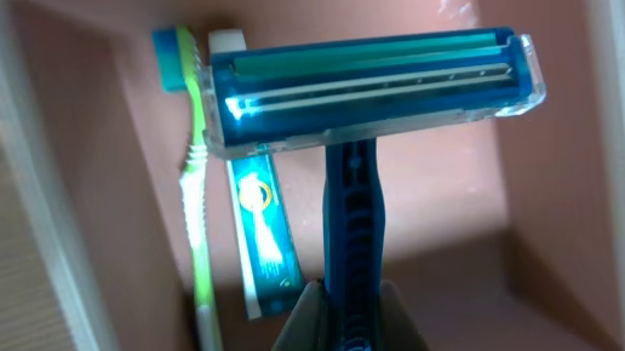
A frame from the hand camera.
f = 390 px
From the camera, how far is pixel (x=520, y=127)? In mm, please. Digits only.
190
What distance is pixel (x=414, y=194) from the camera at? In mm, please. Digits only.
218
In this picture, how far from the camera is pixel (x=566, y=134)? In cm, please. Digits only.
15.9
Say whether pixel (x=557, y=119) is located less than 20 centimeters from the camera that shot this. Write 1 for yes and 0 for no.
1
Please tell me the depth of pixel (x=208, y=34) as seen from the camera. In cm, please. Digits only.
17.7
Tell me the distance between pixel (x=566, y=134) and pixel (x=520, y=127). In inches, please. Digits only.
1.3
